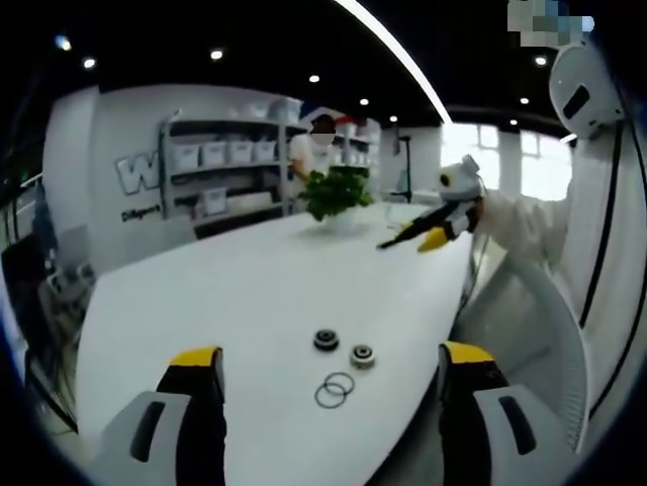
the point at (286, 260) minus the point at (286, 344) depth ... 38cm.
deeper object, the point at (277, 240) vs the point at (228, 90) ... The point at (228, 90).
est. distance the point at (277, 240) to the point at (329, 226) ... 26cm.
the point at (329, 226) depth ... 105cm.
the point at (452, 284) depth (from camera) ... 52cm.
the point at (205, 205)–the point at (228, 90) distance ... 171cm.
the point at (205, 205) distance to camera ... 208cm.
